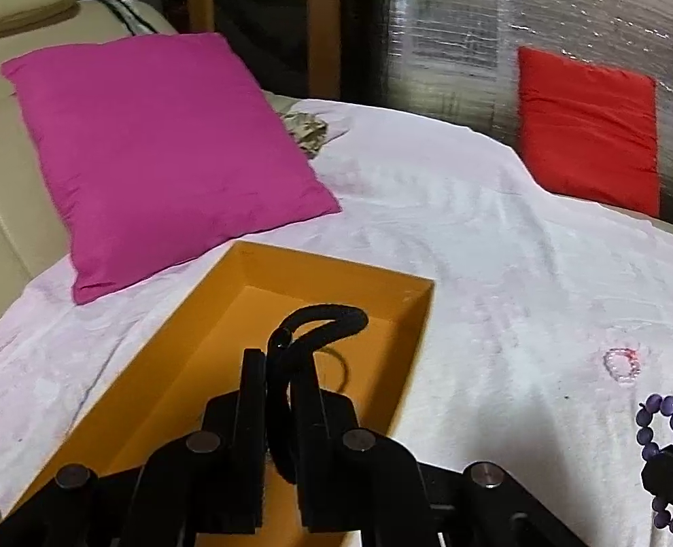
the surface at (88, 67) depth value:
427 millimeters
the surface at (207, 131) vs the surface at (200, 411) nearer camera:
The surface at (200, 411)
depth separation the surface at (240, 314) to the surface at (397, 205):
263 millimeters
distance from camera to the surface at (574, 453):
293 millimeters
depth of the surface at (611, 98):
815 millimeters
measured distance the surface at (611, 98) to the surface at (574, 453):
920 millimeters
